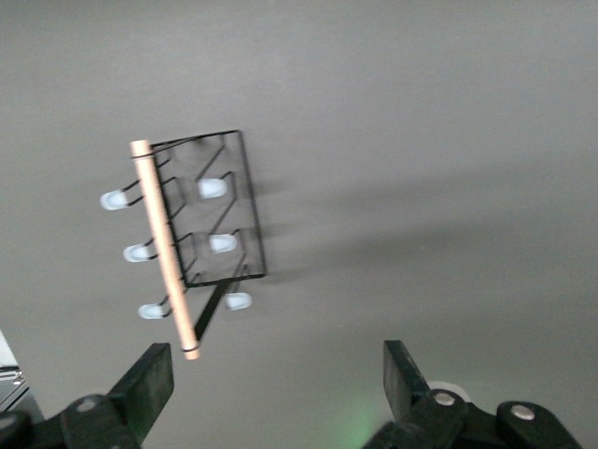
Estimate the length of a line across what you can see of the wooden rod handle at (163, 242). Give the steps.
Real span ≈ 24.9 cm
Endpoints: (139, 140), (192, 359)
Span in pixels = sqrt((192 - 139)^2 + (359 - 140)^2) = 225 px
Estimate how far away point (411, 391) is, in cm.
11.4
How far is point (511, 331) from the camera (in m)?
0.59
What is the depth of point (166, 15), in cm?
46.5
